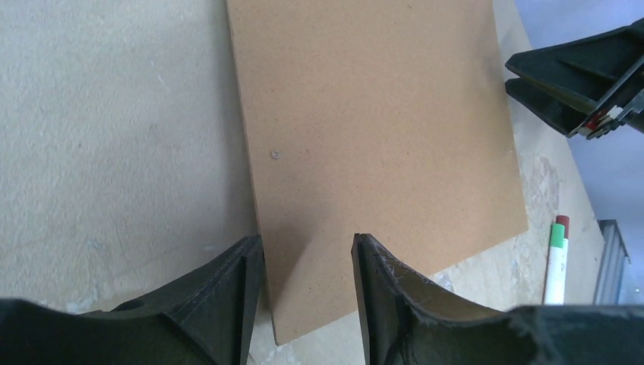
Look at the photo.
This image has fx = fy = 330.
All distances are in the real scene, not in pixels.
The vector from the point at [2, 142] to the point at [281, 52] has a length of 13 centimeters.
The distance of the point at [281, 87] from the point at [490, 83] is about 25 centimeters.
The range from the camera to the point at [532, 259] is 35 centimeters.
